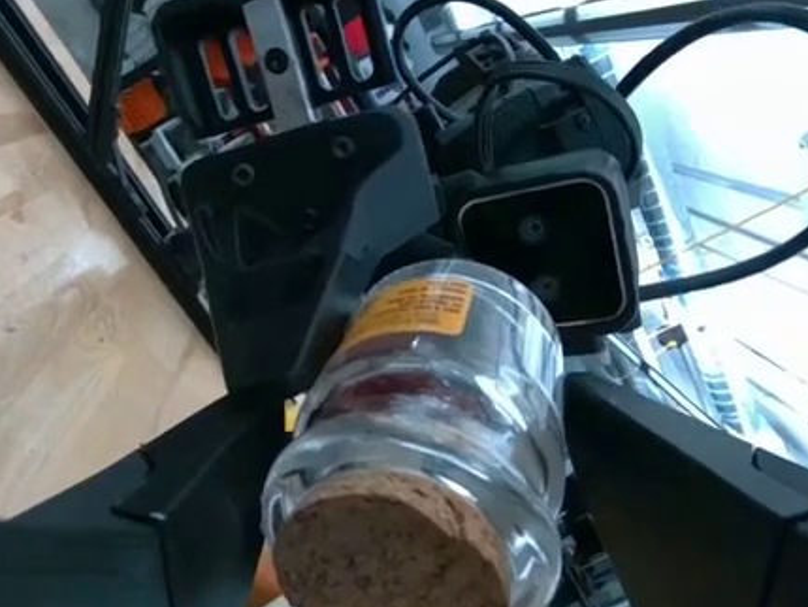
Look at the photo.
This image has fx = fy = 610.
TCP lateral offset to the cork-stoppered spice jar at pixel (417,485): Left by 0.005 m.
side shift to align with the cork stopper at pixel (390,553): Left by 0.008 m.
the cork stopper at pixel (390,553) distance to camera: 0.064 m.
